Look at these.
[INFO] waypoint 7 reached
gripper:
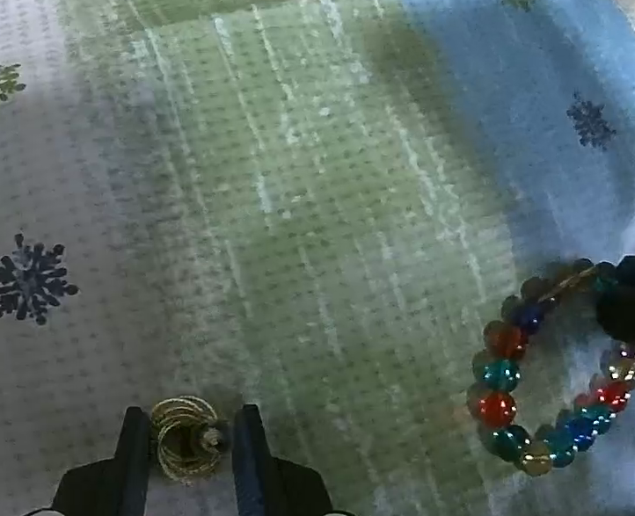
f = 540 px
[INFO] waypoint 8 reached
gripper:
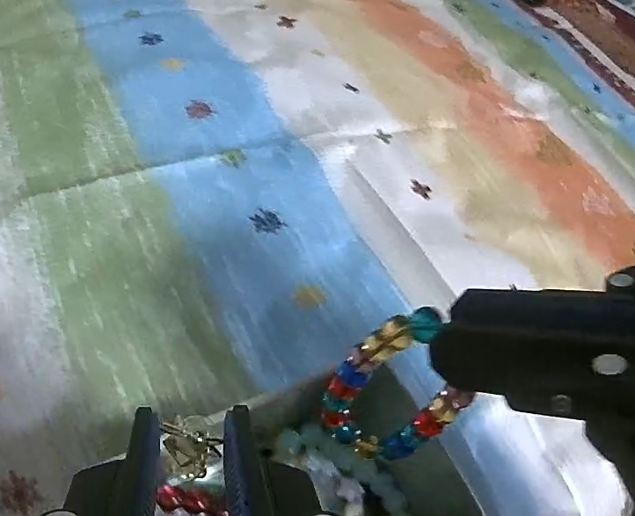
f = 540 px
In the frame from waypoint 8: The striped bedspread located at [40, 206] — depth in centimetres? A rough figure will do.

31 cm

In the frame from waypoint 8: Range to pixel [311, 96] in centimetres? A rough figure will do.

45 cm

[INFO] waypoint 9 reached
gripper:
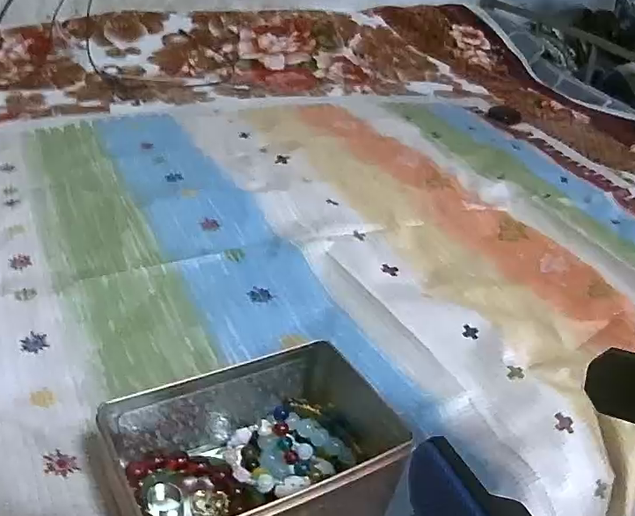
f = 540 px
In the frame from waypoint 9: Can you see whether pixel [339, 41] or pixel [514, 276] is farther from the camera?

Pixel [339, 41]

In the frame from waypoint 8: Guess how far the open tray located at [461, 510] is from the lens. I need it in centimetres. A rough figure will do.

20 cm

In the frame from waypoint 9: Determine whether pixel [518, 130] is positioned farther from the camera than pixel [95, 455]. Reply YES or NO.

YES

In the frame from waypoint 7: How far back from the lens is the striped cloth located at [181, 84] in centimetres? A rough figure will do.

14 cm

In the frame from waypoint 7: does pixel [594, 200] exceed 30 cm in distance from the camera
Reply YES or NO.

NO

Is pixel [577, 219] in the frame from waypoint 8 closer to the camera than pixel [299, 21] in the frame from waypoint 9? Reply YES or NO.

YES

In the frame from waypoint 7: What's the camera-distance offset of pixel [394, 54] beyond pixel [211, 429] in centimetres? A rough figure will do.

4 cm

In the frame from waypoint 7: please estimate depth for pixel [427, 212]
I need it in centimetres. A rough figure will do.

15 cm

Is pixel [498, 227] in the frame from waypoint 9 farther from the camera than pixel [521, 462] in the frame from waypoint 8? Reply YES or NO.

YES

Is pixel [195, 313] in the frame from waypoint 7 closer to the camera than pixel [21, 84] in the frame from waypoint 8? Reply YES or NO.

YES

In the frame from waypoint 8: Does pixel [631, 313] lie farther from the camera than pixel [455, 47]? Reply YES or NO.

NO

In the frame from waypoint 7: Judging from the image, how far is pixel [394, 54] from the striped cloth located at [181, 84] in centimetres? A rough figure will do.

7 cm

